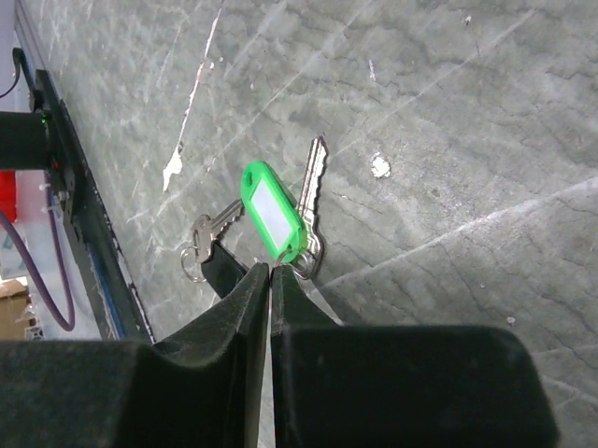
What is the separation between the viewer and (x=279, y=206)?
0.16 m

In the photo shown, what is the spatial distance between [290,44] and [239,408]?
5.08 inches

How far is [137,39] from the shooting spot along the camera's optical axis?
0.26 m

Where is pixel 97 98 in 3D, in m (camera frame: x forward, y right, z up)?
(0.337, -0.172, 0.107)

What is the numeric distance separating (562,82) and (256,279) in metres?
0.09

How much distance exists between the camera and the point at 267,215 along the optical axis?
16.6cm

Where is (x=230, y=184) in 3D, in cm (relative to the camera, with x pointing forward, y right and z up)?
(19.4, -3.3, 1.9)

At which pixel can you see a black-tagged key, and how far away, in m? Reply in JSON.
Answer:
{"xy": [218, 254], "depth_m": 0.203}

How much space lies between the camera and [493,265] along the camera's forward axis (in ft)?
0.34

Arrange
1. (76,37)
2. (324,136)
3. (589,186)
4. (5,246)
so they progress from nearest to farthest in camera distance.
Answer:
(589,186) → (324,136) → (76,37) → (5,246)

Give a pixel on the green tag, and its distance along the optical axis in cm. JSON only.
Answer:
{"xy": [269, 210], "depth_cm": 16.5}

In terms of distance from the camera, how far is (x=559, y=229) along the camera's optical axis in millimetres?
92

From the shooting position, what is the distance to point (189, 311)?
243mm

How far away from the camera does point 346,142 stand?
13.6 centimetres

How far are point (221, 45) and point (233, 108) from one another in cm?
3.1

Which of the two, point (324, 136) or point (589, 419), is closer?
point (589, 419)

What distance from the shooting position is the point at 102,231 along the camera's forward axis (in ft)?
1.19

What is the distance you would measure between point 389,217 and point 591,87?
60 millimetres

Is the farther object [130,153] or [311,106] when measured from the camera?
[130,153]
